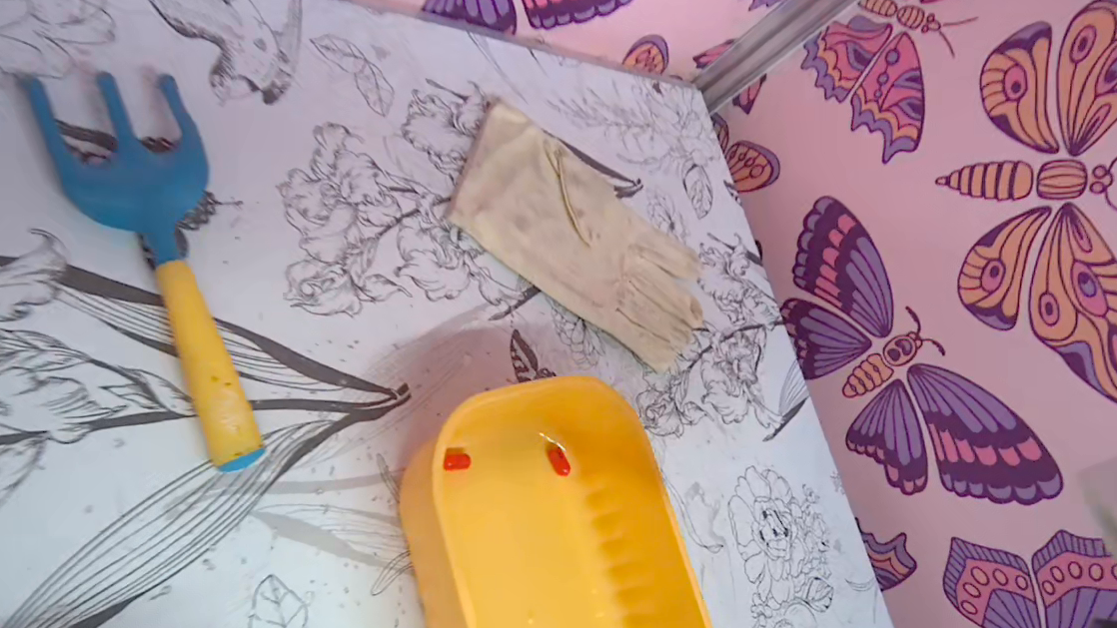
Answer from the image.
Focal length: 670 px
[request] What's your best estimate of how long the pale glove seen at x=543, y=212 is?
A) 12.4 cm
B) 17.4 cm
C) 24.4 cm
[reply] C) 24.4 cm
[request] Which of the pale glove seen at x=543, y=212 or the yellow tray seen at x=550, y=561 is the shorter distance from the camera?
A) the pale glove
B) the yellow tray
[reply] B) the yellow tray
